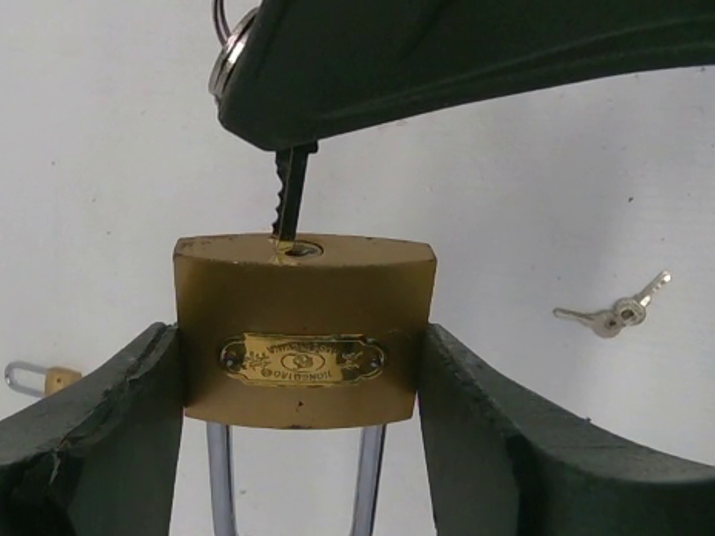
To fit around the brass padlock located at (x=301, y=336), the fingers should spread 55 mm.
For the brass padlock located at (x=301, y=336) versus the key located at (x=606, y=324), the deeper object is the key.
